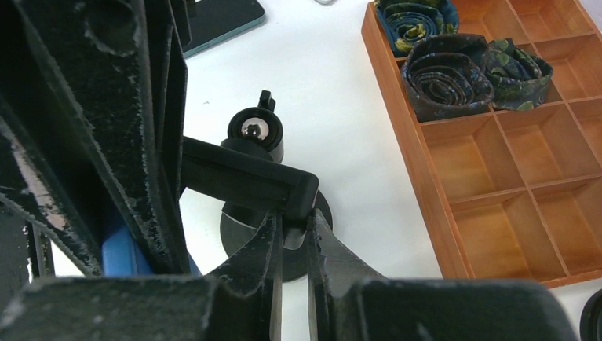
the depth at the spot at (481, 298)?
33 mm from the camera.

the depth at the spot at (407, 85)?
336 mm from the camera.

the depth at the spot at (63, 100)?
61 mm from the camera.

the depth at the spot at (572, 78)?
427 mm from the camera.

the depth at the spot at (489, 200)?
331 mm from the camera.

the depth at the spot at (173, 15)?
100 mm from the camera.

